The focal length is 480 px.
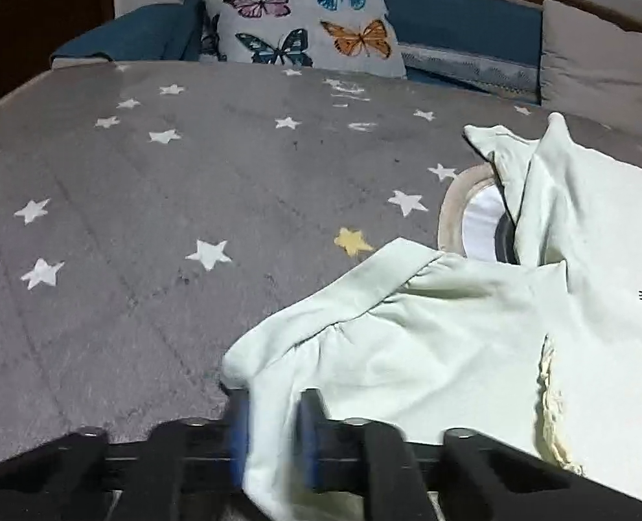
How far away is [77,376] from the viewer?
0.178m

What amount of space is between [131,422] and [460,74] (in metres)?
1.870

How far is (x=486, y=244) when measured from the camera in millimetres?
281

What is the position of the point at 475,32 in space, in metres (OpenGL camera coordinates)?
(0.621, 0.896, -1.681)

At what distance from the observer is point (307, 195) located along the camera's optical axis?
304mm

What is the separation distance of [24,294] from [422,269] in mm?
197

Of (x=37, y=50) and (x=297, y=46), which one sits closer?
(x=297, y=46)

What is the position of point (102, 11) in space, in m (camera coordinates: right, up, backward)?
(-0.965, 1.161, -1.827)

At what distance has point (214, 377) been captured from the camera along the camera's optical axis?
0.187 meters

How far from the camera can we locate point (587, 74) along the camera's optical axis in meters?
1.562

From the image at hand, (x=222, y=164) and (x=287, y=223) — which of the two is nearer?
(x=287, y=223)

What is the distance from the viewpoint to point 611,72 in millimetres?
1547

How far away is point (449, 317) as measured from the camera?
0.653ft

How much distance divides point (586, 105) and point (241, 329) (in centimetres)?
184.8

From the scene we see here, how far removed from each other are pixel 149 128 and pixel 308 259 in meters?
0.212

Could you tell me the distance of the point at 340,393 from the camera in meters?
0.167

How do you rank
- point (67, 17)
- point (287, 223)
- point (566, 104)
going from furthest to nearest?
point (67, 17) > point (566, 104) > point (287, 223)

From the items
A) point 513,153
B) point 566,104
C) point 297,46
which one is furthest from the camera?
point 566,104

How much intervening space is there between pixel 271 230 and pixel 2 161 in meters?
0.243

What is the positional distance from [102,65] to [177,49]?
1.183m

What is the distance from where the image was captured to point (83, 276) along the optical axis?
0.226 metres

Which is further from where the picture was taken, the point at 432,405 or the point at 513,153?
the point at 513,153

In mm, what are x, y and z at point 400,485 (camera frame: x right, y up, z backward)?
(14, -39, -76)
